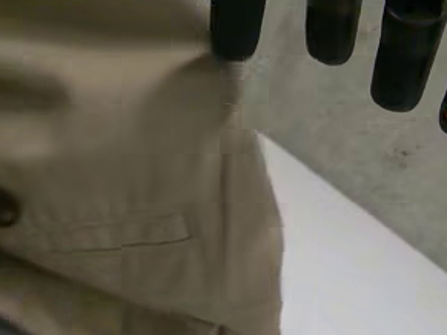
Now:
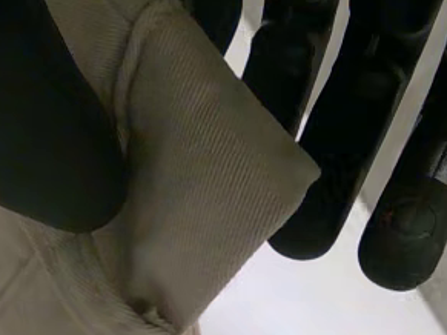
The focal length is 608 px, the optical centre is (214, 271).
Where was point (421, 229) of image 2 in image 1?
moved
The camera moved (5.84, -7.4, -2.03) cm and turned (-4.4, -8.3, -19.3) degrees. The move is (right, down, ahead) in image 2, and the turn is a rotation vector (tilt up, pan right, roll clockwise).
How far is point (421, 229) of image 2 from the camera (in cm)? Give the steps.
Same point in image 1: it moved, so can't triangulate
Depth by eye ≈ 11.2 cm
